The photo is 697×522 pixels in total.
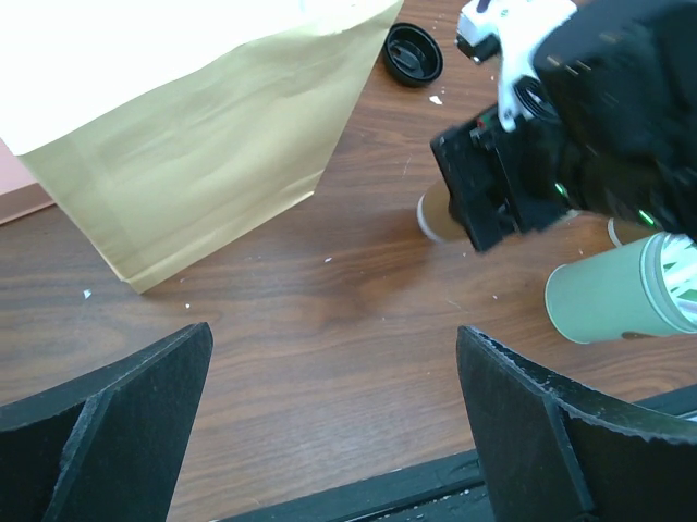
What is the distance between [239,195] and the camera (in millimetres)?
333

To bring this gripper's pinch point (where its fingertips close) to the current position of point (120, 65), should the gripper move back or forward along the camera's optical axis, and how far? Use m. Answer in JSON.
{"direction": "forward", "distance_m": 0.020}

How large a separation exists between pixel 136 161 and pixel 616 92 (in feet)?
0.712

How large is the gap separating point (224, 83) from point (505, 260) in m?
0.436

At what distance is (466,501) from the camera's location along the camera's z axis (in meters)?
0.445

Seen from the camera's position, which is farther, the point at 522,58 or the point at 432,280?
the point at 432,280

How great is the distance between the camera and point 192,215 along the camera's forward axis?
0.308 meters

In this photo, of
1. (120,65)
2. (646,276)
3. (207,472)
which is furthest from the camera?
(646,276)

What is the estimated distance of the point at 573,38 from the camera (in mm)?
179

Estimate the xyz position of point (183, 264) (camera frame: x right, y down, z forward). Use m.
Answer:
(-0.166, 0.000, 0.407)

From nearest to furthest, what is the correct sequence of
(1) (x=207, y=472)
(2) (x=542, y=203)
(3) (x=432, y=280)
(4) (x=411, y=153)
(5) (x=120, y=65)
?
(5) (x=120, y=65)
(2) (x=542, y=203)
(1) (x=207, y=472)
(3) (x=432, y=280)
(4) (x=411, y=153)

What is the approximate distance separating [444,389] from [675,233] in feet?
1.023

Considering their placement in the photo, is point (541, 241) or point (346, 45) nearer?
point (346, 45)

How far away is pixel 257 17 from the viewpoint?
19.1cm

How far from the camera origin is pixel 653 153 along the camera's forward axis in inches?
7.41

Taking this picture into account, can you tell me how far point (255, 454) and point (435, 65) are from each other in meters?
0.517

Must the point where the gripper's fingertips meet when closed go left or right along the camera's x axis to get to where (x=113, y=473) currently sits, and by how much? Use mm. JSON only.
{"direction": "left", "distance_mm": 43}

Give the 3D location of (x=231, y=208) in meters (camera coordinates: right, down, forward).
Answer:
(-0.103, -0.047, 0.352)

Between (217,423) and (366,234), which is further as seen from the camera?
(366,234)

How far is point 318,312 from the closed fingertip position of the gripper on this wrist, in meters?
0.304

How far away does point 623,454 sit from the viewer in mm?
59

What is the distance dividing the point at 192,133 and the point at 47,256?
27.0 centimetres

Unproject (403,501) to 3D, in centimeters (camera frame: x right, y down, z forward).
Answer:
(4.9, 24.1, 42.7)

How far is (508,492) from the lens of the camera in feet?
0.328

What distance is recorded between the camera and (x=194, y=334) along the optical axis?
13.3 centimetres

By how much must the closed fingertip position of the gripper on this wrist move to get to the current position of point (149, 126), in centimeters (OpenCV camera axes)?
(-8.3, -8.6, 3.9)

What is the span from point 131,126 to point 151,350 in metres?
0.111
